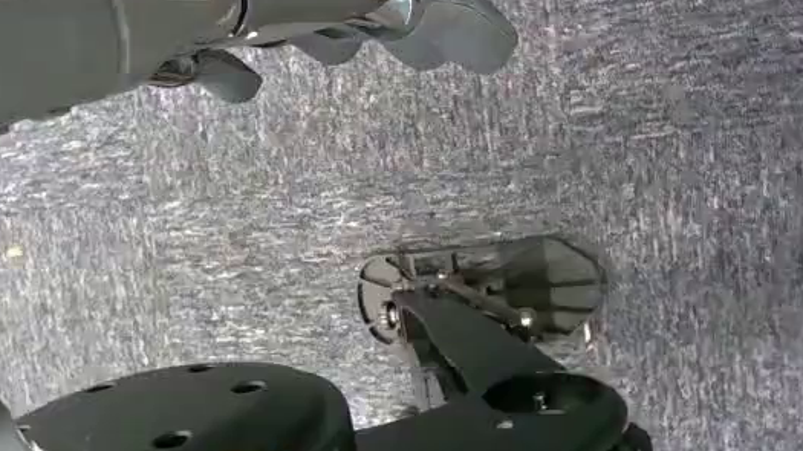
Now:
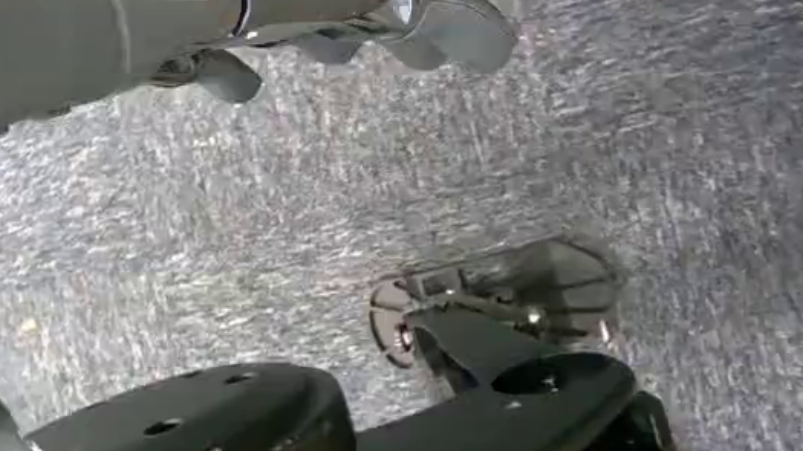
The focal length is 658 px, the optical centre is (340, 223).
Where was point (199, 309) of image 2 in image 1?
[188, 258]
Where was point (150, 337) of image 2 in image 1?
[136, 279]
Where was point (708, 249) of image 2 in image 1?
[701, 266]
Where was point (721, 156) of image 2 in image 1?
[728, 176]
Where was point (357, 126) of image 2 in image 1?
[368, 96]
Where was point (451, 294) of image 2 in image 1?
[442, 278]
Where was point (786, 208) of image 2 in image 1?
[784, 236]
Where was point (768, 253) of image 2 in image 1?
[759, 277]
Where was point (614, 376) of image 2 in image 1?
[607, 408]
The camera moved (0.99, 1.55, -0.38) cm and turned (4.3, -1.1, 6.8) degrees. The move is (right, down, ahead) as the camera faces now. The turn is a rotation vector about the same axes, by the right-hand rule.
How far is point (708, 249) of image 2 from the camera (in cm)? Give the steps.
Same point in image 1: (701, 266)
Lens distortion: small
With the camera's turn undone = (701, 266) rotated by (-4.3, 1.1, -6.8) degrees = (725, 272)
Parallax in y = 272 - 249 = 23 px
Pixels from centre = 272 - 223 = 49 px
Depth = (focal length * move down - pixels from centre * move ahead) / parallax = (658 * 1.55 - 49 * (-0.38)) / 23 = (1019.9 - (-18.62)) / 23 = 1038.52 / 23 = 45.2 cm
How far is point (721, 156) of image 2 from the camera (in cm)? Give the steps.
Same point in image 1: (728, 176)
Lens distortion: small
With the camera's turn undone = (728, 176) rotated by (-4.3, 1.1, -6.8) degrees = (738, 178)
Parallax in y = 178 - 156 = 22 px
Pixels from centre = 178 - 223 = -45 px
Depth = (focal length * move down - pixels from centre * move ahead) / parallax = (658 * 1.55 - (-45) * (-0.38)) / 22 = (1019.9 - 17.1) / 22 = 1002.8 / 22 = 45.6 cm
